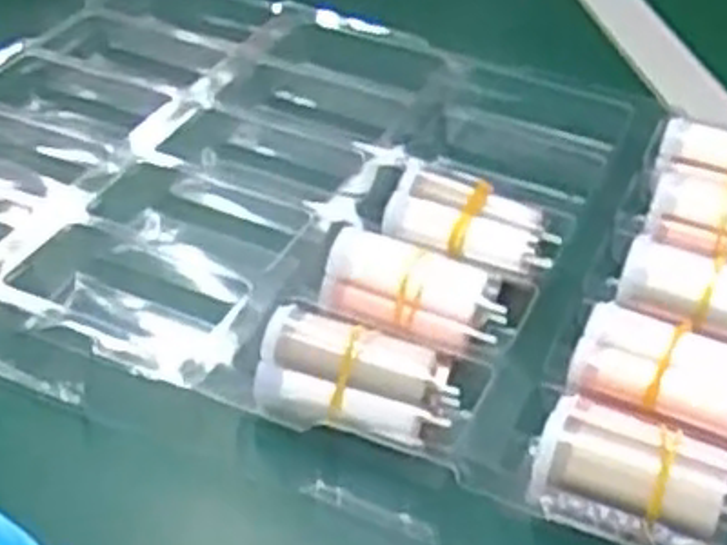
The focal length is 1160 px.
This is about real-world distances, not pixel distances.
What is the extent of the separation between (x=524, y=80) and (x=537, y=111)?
0.059 ft

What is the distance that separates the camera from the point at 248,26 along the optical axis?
67.3 centimetres

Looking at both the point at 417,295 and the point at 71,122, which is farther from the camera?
the point at 71,122

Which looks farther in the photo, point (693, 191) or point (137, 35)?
point (137, 35)

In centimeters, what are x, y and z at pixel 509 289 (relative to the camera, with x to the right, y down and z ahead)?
(6.0, 0.7, 47.4)

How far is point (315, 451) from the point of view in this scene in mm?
419

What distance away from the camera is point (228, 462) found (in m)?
0.422

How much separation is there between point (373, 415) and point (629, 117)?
0.255m

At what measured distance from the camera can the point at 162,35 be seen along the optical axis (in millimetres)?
650

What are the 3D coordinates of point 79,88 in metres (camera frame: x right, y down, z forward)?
(-0.147, -0.096, 0.603)

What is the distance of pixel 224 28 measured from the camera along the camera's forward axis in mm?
676

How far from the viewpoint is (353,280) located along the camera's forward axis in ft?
1.495

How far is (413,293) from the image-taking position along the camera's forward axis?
0.451 meters

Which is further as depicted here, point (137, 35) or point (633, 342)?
point (137, 35)

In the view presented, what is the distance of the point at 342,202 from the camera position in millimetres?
503

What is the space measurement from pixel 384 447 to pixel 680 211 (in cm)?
18.5

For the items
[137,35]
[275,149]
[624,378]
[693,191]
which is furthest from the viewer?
[137,35]

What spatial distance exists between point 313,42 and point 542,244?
0.720 feet

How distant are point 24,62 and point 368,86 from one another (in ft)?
0.581

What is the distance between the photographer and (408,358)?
410 millimetres

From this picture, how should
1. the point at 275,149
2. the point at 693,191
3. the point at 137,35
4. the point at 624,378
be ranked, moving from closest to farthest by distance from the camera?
1. the point at 624,378
2. the point at 693,191
3. the point at 275,149
4. the point at 137,35

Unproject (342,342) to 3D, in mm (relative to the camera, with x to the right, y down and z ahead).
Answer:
(-7, 25, 410)

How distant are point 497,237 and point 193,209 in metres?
0.152
